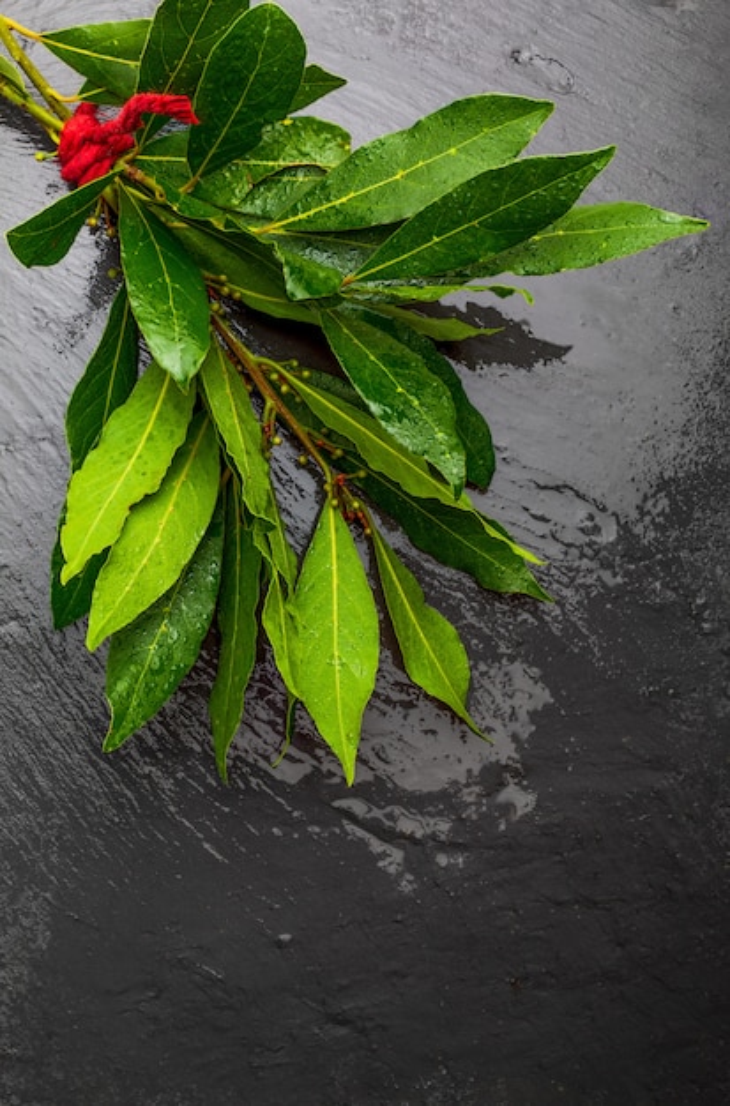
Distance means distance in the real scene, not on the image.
The spot at (98, 304) and the spot at (122, 389): distance? -> 6.2cm
Checking: how far is the red yarn located at (112, 135) from my camera right now? -> 54.9cm
Determine the distance from the red yarn located at (112, 135) to the bay leaf located at (234, 629). -> 14.8cm
What's the depth of the bay leaf located at (234, 629) in this frame? -> 56.8cm
